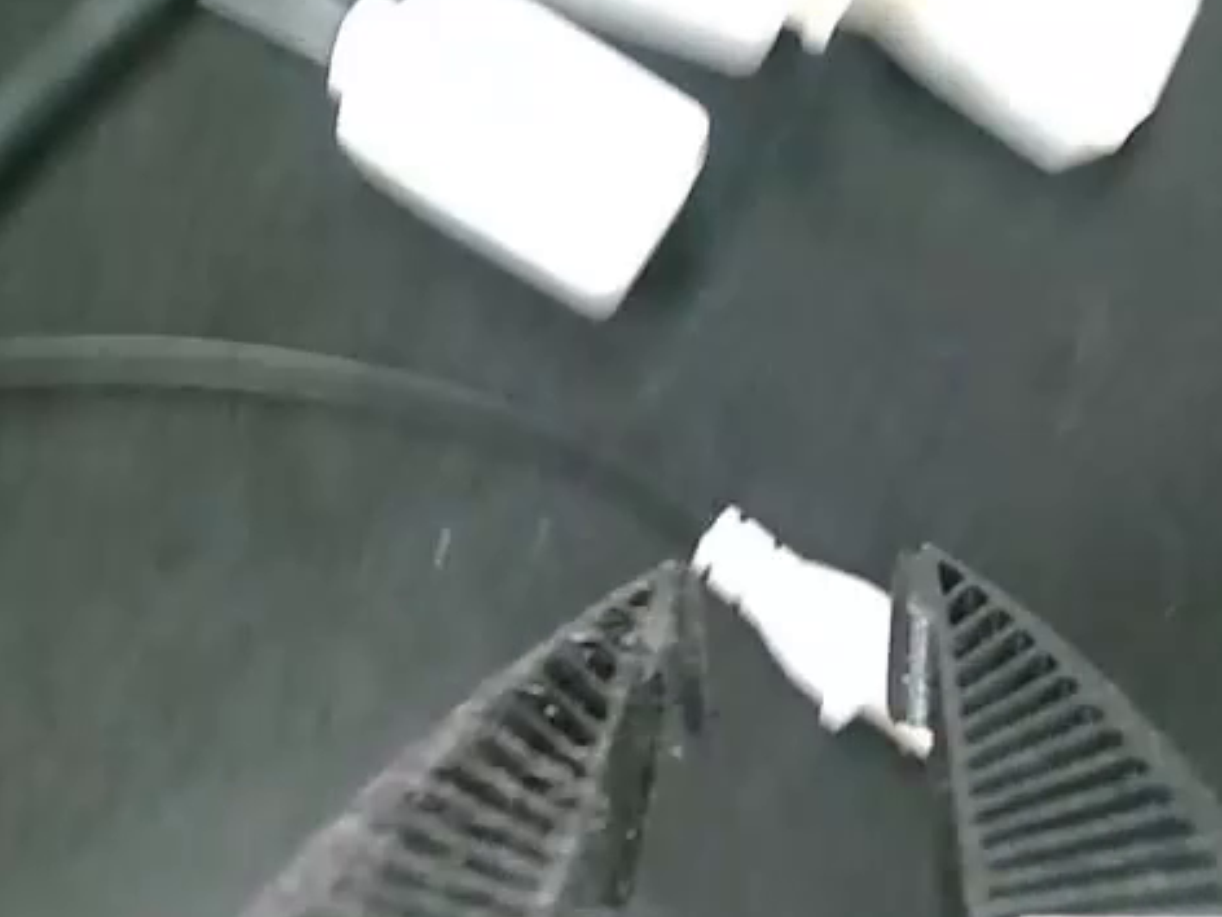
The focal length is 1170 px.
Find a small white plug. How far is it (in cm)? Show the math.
Location: (806, 625)
Endpoints: (782, 668), (877, 588)
Size in the image = sqrt((877 - 782)^2 + (668 - 588)^2) = 124 px
True size: about 2.1 cm
Depth = focal length * true size / size in the image = 1170 * 2.1 / 124 = 19.8 cm
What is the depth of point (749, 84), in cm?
19.9
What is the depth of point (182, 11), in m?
0.177
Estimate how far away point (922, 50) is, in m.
0.202
